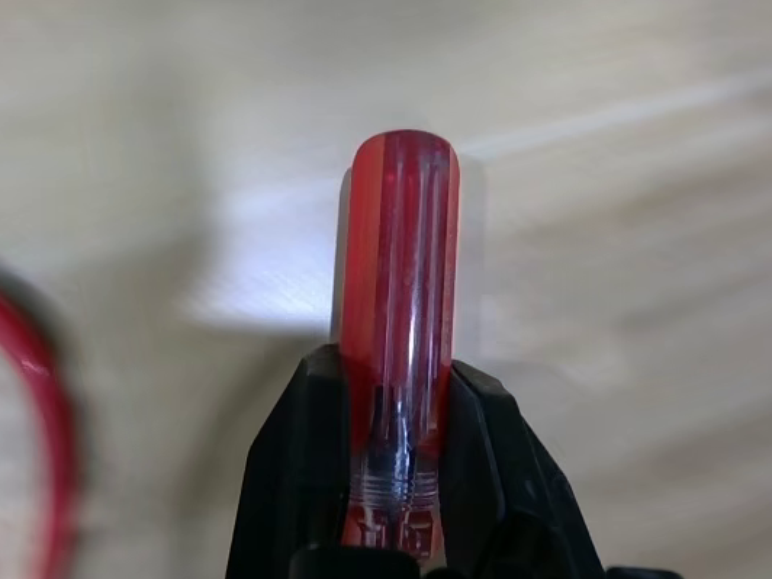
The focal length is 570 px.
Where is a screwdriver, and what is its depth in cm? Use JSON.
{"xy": [398, 282], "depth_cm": 11.2}
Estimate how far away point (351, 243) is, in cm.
11.7
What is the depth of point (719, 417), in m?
0.134
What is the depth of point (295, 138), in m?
0.131
